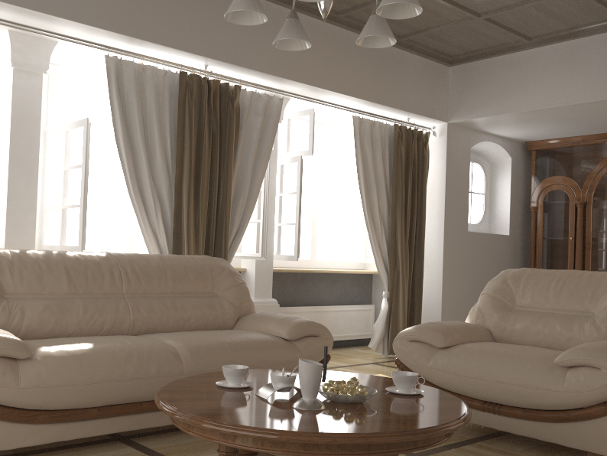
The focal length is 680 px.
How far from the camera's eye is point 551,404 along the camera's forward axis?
3.20 meters

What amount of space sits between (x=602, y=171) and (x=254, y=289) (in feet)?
12.8

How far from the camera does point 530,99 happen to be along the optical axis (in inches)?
243

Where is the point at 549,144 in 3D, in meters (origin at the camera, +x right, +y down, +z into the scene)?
(2.67, -0.90, 7.51)

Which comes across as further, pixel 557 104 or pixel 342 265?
pixel 342 265

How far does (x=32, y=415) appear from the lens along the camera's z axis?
8.99 ft

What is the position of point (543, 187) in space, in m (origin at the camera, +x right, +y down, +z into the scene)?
(2.63, -0.44, 7.55)

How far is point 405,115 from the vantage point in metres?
6.54

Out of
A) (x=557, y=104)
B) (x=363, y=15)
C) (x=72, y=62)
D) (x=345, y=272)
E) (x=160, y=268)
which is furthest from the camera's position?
(x=345, y=272)

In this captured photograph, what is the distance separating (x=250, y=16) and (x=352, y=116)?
4063 mm

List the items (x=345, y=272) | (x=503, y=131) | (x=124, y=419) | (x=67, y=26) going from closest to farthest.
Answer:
(x=124, y=419) → (x=67, y=26) → (x=345, y=272) → (x=503, y=131)

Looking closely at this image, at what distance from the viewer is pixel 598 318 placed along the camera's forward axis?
11.9 feet

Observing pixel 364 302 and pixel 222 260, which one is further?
pixel 364 302

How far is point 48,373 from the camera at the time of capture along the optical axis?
2773mm

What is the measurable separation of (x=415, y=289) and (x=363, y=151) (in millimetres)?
1443

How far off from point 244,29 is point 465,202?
10.2 feet

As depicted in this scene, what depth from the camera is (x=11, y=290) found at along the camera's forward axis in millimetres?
3282

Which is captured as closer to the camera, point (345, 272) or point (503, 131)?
point (345, 272)

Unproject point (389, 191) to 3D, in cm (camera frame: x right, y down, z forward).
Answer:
(81, -34, 644)

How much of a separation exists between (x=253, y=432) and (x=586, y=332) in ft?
7.57

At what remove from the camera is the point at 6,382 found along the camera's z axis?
2.64 m

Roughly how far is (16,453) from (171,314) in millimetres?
1135

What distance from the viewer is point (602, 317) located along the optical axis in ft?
11.9
